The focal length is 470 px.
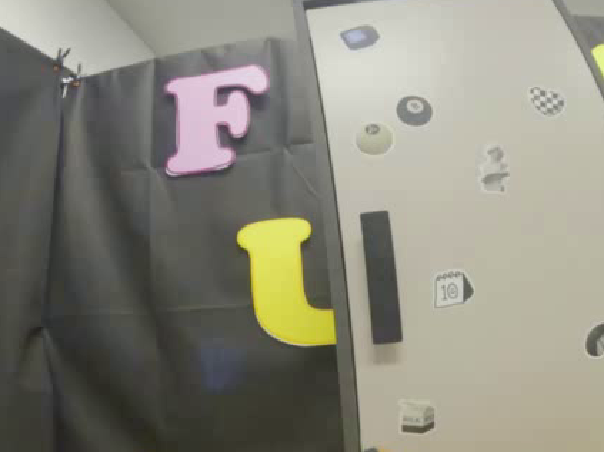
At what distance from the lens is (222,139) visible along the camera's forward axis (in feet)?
3.647

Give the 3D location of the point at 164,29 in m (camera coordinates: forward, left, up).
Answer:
(2.719, 0.905, 1.522)

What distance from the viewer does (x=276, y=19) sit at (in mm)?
2672

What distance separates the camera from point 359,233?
471 millimetres

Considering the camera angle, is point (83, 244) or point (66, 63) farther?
point (66, 63)

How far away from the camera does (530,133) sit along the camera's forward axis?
0.480 meters

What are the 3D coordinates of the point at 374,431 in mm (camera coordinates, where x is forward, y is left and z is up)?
(414, -77, -235)

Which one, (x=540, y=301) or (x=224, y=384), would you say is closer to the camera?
(x=540, y=301)

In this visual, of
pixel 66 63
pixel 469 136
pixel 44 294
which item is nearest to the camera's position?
pixel 469 136

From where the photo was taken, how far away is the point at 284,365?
908 mm

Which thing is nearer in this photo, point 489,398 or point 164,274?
point 489,398

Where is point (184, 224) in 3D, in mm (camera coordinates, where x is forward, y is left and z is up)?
(1045, 275, 4)

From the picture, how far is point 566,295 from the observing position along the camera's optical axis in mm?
428

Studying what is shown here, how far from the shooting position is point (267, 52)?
119.3 centimetres

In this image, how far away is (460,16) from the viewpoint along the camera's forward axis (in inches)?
21.24

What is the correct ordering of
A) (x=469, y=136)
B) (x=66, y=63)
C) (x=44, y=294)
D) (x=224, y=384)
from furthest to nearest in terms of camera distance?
(x=66, y=63) > (x=44, y=294) > (x=224, y=384) > (x=469, y=136)

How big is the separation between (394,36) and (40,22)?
1.925m

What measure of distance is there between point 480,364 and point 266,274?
60.8 centimetres

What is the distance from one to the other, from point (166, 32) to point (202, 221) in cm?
236.6

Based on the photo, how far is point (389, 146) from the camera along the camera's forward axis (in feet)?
1.619

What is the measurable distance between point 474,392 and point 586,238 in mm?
228

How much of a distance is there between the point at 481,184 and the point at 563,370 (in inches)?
9.67

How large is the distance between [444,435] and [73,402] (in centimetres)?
90.3
